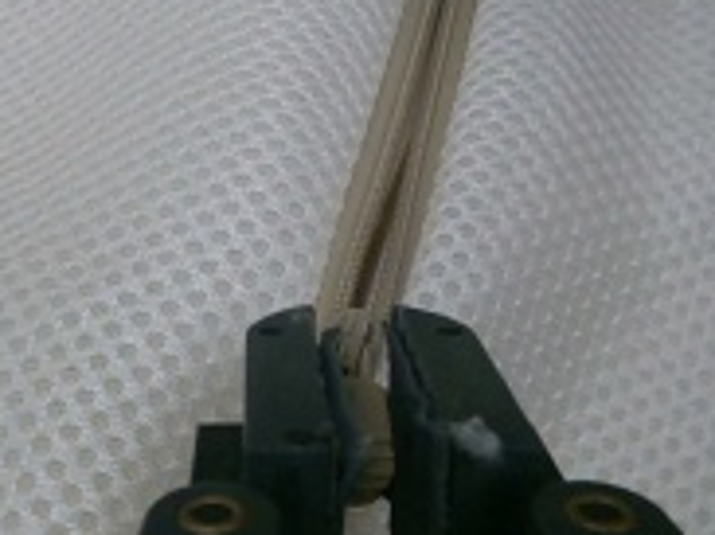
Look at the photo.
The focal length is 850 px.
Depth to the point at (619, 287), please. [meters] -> 0.151 m.
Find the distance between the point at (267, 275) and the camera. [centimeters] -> 13.9 cm.
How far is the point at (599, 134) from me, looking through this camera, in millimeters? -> 163 mm.
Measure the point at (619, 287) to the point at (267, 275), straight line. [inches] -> 2.4 in.
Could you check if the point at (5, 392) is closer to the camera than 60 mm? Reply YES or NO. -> NO.
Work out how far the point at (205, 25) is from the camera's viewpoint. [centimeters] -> 17.3 cm.
